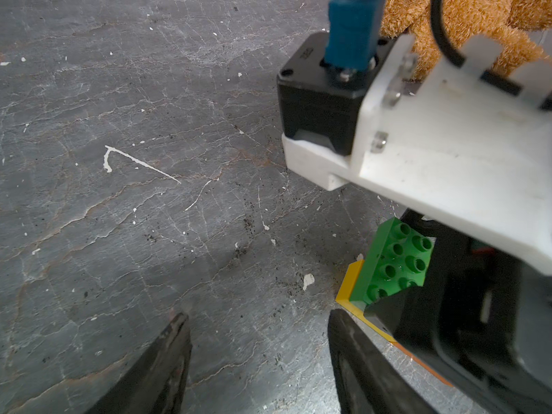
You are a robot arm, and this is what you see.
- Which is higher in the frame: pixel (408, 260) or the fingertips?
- pixel (408, 260)
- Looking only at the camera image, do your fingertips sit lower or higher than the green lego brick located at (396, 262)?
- lower
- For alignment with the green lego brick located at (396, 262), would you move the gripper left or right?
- right
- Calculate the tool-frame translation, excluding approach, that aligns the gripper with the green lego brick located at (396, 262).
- 0.093 meters right, then 0.021 meters down
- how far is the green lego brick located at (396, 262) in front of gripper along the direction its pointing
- 0.061 meters
